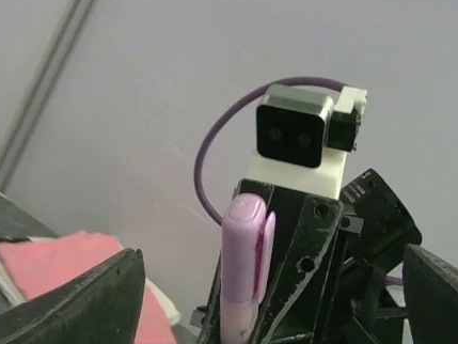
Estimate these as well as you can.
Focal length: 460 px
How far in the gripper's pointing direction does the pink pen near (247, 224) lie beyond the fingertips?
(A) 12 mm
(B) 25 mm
(B)
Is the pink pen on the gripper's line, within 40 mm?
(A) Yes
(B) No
(A)
